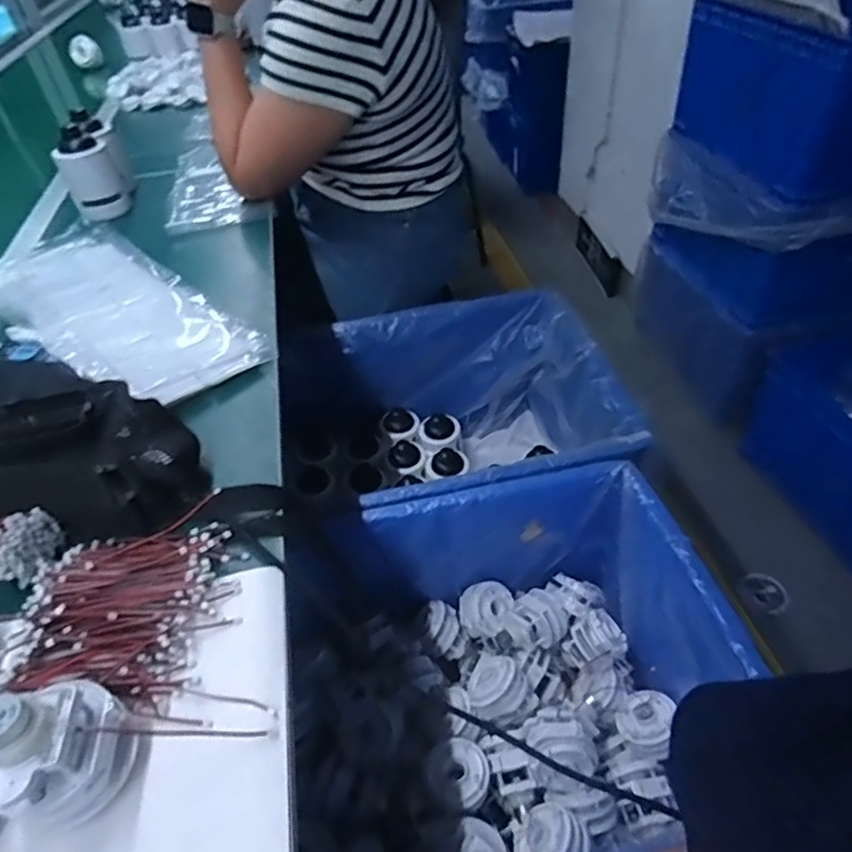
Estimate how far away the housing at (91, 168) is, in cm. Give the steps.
Edge pixels: (67, 125), (114, 221)
Actual span ≈ 16.6 cm
Apparent span = √((114 - 67)² + (221 - 125)²) = 107 px
Focal length ≈ 590 px
Distance = focal length × actual span / apparent span = 590 × 16.6 / 107 = 91.5 cm
